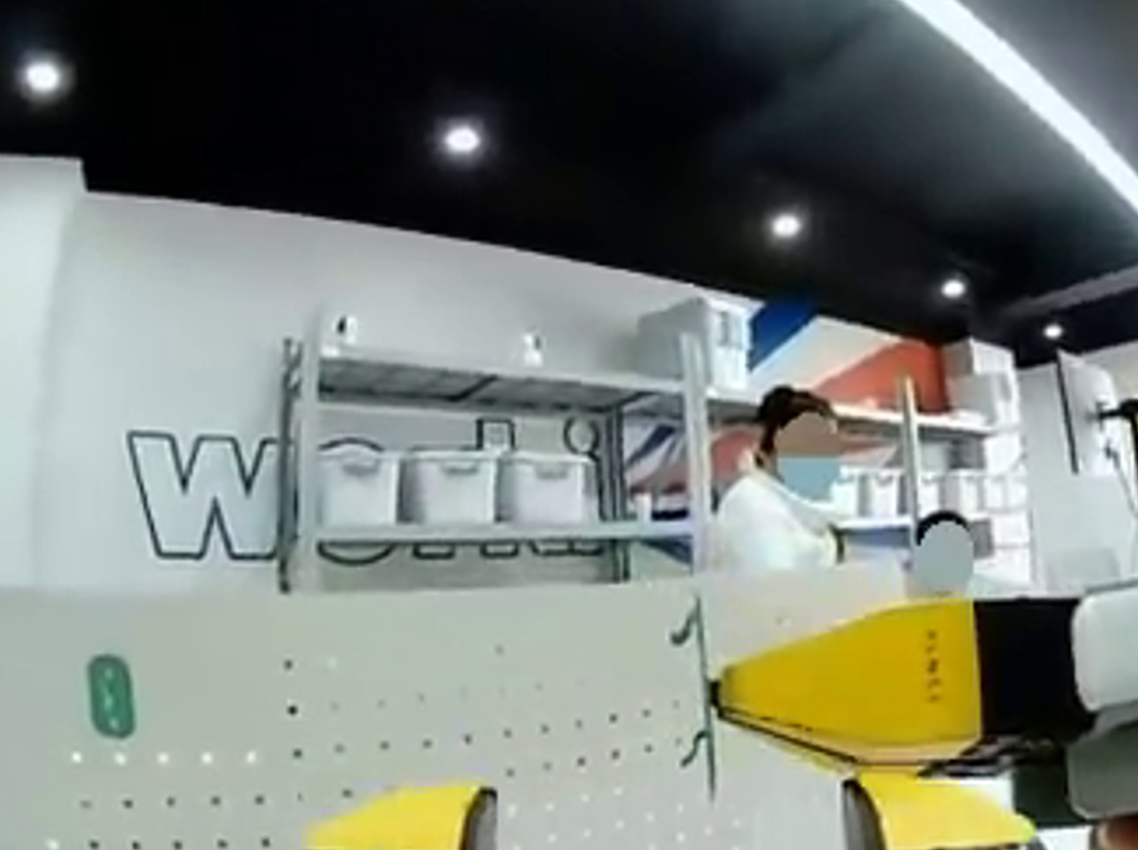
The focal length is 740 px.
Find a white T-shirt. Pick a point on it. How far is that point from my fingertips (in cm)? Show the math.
Where the fingertips would meet: at (642, 725), depth ≈ 12.4 cm
White T-shirt: at (765, 529), depth ≈ 182.6 cm
Forward = object depth - fingertip depth = 182.6 - 12.4 = 170.2 cm
Right of the fingertips ≈ 27.3 cm
Down from the fingertips ≈ 17.4 cm
Straight-line distance = sqrt(forward^2 + right^2 + down^2) = sqrt(170.2^2 + 27.3^2 + 17.4^2) = 173.3 cm
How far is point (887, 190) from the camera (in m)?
3.581
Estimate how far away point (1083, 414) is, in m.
1.909
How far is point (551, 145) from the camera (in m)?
3.066
